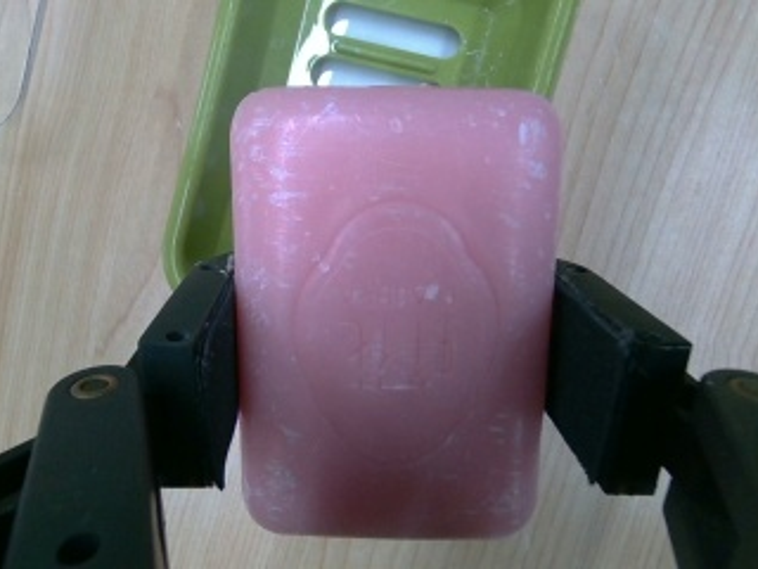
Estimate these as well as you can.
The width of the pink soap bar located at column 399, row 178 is 49 millimetres.
